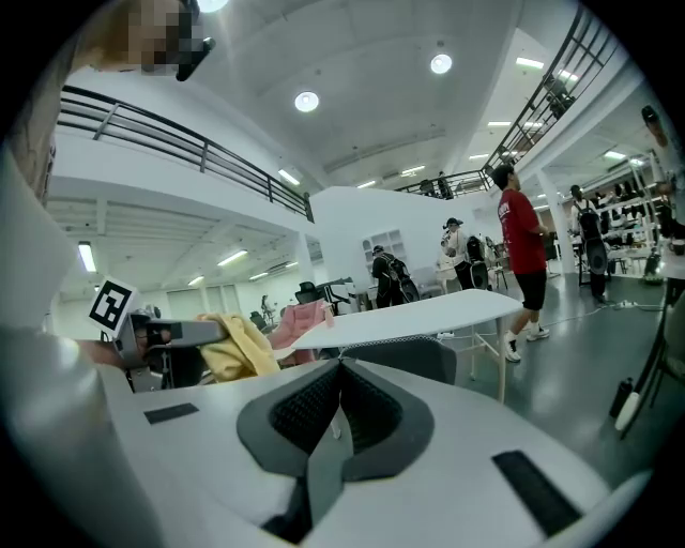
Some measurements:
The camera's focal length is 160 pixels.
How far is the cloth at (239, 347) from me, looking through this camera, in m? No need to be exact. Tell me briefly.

Roughly 0.2 metres from the viewpoint.

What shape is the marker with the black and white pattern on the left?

It's a square, seen tilted.

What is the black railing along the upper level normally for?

It keeps people from falling off the edge of the upper floor.

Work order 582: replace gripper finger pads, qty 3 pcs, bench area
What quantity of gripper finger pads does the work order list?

3 pcs

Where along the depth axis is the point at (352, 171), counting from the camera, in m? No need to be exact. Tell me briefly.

Close to 6.9 metres.

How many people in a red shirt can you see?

There is one person in a red shirt.

